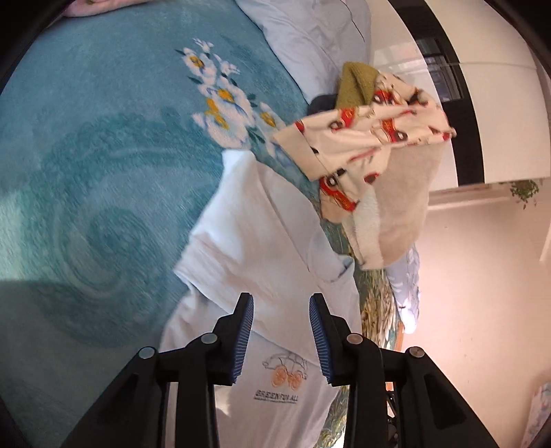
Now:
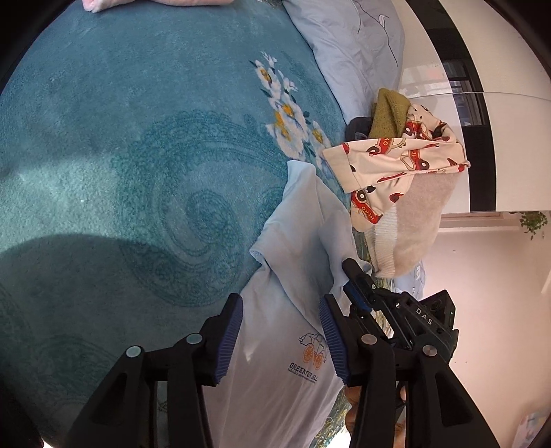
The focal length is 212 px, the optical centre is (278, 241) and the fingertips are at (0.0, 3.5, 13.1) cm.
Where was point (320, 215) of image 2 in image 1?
[271, 212]
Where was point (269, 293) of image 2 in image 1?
[208, 320]
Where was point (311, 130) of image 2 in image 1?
[259, 114]
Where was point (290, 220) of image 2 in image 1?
[225, 225]
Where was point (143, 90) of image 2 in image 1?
[47, 113]
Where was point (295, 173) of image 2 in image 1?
[229, 166]
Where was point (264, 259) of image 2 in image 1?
[190, 281]
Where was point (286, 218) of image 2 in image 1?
[218, 224]
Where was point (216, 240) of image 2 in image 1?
[127, 266]
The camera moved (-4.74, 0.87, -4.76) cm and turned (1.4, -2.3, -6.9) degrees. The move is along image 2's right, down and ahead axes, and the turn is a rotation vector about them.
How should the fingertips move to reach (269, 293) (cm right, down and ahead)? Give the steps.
In image 1: (208, 320)
Lens distortion: too large to triangulate
Depth by eye ≈ 20.1 cm
Right of the camera ≈ -0.9 cm
Down from the camera ≈ 5.1 cm
From the fingertips = (right, down, depth) − fingertips = (-0.9, 5.1, 20.1) − (0.0, 3.5, 13.1) = (-0.9, 1.6, 7.0) cm
Between the fingers? no
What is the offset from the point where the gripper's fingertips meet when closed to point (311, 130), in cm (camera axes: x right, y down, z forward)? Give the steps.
In image 1: (259, 114)
Lens distortion: too large to triangulate
Depth by eye ≈ 29.4 cm
Right of the camera ≈ 5.1 cm
Down from the camera ≈ -17.2 cm
From the fingertips = (right, down, depth) − fingertips = (5.1, -17.2, 29.4) − (0.0, 3.5, 13.1) = (5.1, -20.7, 16.3) cm
Between the fingers? no
